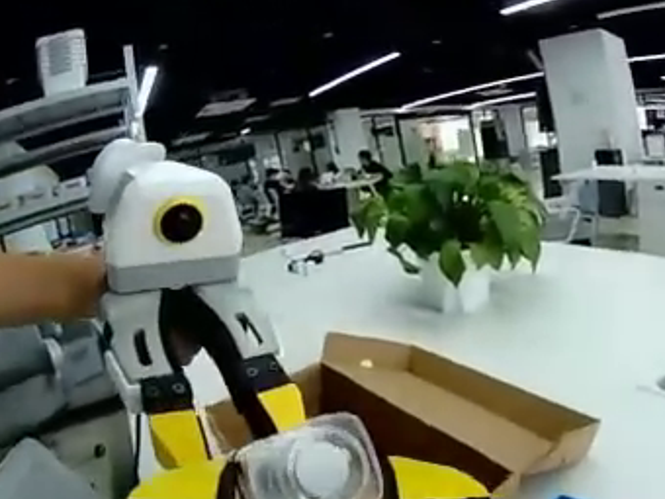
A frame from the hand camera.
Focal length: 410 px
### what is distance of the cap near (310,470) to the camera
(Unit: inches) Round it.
4 in

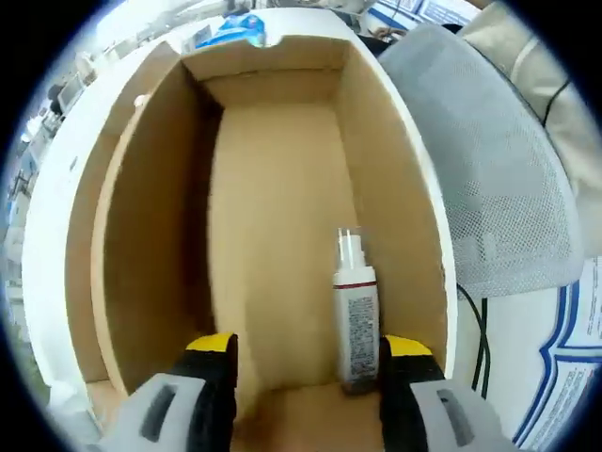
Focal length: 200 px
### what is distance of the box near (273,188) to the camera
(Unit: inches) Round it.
6 in

